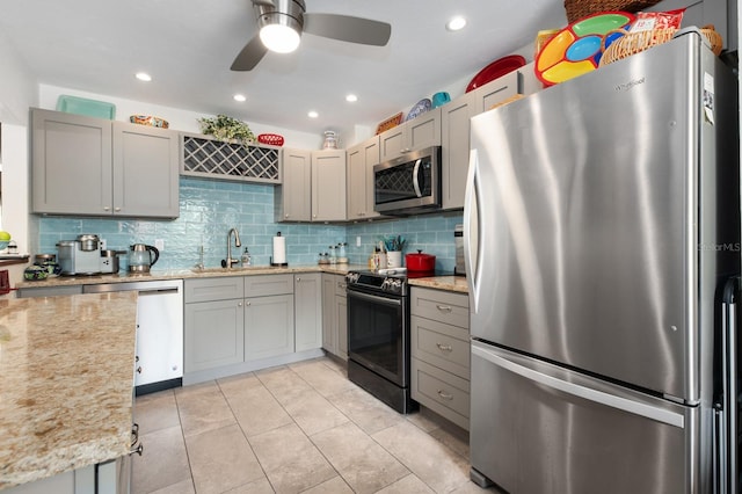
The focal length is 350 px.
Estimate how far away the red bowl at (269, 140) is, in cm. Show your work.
Opposite edges: (257, 137), (284, 141)
Real size: about 30.3 cm
Size in pixels = sqrt((284 - 257)^2 + (141 - 137)^2) = 27 px
Depth = focal length * real size / size in pixels = 350 * 30.3 / 27 = 392.8 cm
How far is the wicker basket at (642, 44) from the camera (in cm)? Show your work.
Opposite edges: (600, 58), (678, 29)
Real size: about 30.4 cm
Size in pixels = sqrt((678 - 600)^2 + (58 - 29)^2) = 83 px
Depth = focal length * real size / size in pixels = 350 * 30.4 / 83 = 128.2 cm
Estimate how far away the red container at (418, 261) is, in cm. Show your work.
Opposite edges: (405, 260), (436, 260)
Real size: about 25.5 cm
Size in pixels = 436 - 405 = 31 px
Depth = focal length * real size / size in pixels = 350 * 25.5 / 31 = 287.9 cm
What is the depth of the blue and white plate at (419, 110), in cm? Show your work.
Opposite edges: (405, 117), (431, 103)
Real size: about 26.2 cm
Size in pixels = sqrt((431 - 405)^2 + (117 - 103)^2) = 30 px
Depth = focal length * real size / size in pixels = 350 * 26.2 / 30 = 305.7 cm
